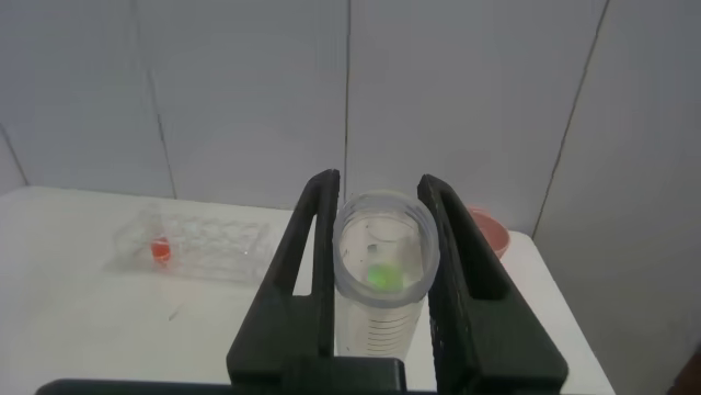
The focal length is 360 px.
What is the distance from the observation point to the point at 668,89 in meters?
0.57

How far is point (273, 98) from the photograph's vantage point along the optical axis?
2.249 feet

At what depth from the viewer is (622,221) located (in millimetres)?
688

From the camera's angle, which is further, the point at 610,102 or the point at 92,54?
the point at 92,54

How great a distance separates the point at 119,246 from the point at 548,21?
842 mm

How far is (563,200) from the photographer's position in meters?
0.69

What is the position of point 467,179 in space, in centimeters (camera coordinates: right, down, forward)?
(23.6, -4.4, 70.5)

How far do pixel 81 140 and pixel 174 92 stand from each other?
278mm

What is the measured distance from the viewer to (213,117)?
723 mm

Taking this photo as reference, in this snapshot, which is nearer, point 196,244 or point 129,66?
point 196,244

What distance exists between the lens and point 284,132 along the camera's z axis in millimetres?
715

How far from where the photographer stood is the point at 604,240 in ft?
2.34

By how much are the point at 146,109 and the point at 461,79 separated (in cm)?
63.0

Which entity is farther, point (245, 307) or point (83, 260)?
point (83, 260)

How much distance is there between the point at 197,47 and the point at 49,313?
49.9 centimetres

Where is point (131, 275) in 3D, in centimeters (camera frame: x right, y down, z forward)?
(-36.1, 12.4, 59.1)

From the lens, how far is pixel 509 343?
0.07 meters
